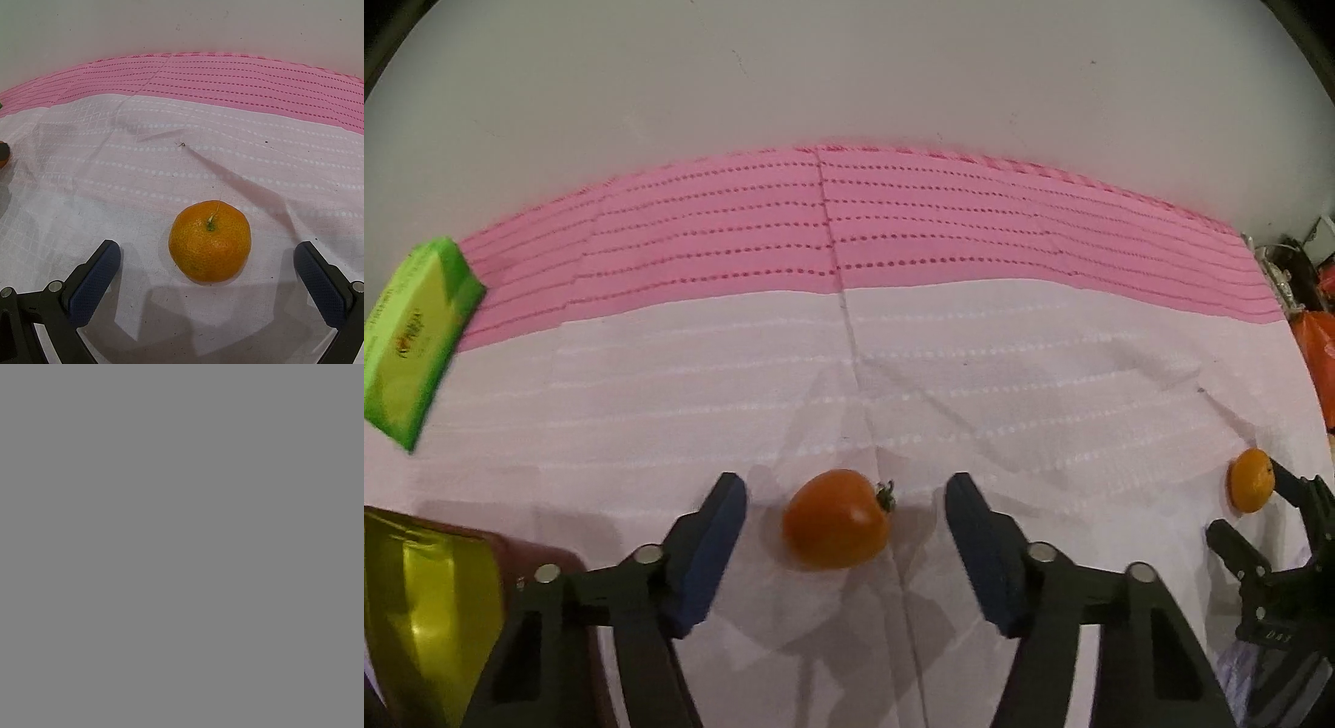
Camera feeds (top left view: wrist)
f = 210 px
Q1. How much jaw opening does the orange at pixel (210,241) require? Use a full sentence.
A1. In reality, the orange at pixel (210,241) is 4.1 cm wide.

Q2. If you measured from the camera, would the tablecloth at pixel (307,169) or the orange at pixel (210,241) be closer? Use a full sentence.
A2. The nearer to the camera, of the tablecloth at pixel (307,169) and the orange at pixel (210,241), is the orange.

